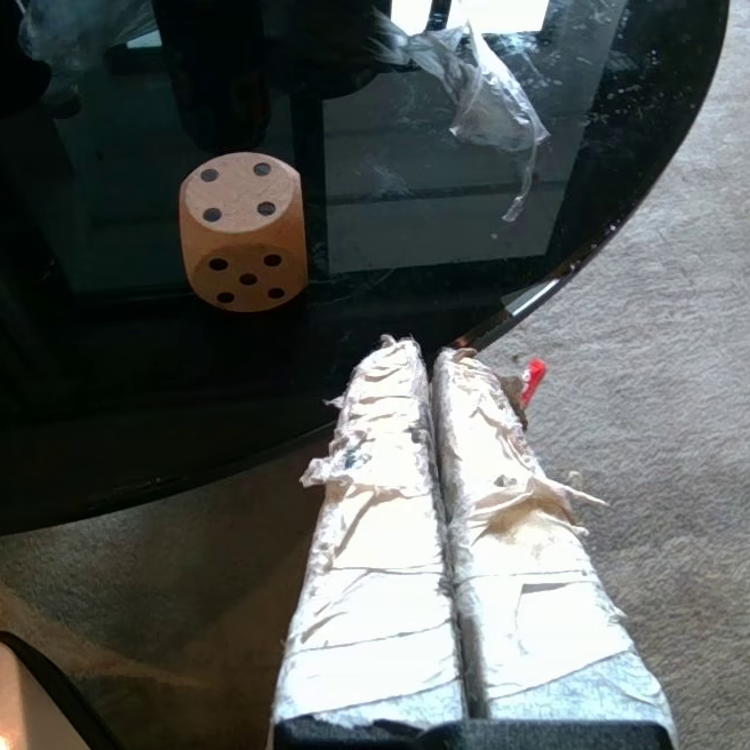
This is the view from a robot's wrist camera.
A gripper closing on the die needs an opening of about 49 mm.
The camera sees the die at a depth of 285 mm.
